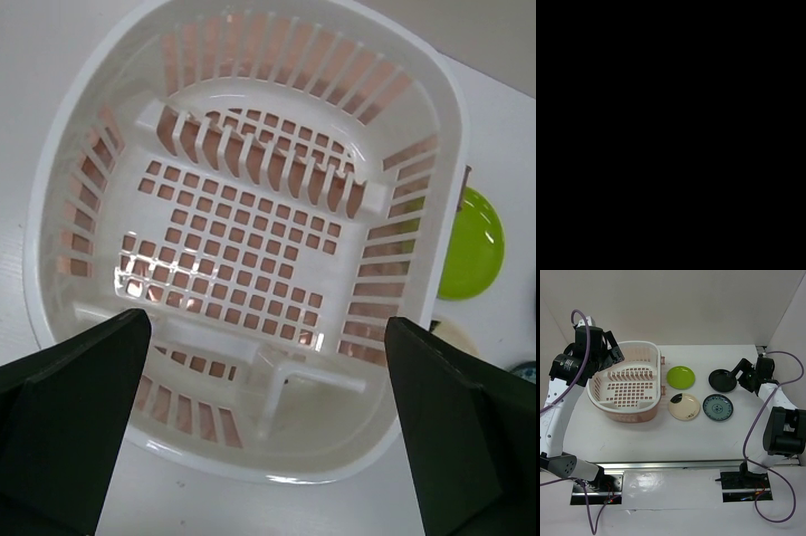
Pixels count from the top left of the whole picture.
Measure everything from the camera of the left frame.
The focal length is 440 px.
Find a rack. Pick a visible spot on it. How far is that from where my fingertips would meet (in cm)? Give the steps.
Where the fingertips would meet: at (265, 321), depth ≈ 14.9 cm
Rack: at (261, 462), depth ≈ 33.7 cm
Forward = object depth − fingertip depth = 33.7 − 14.9 = 18.8 cm
Right of the fingertips ≈ -1.0 cm
Down from the fingertips ≈ 13.1 cm
Distance = √(forward² + right² + down²) = √(18.8² + (-1.0)² + 13.1²) = 22.9 cm
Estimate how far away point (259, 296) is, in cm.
49.4
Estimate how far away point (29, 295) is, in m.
0.296
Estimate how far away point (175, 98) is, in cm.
47.3
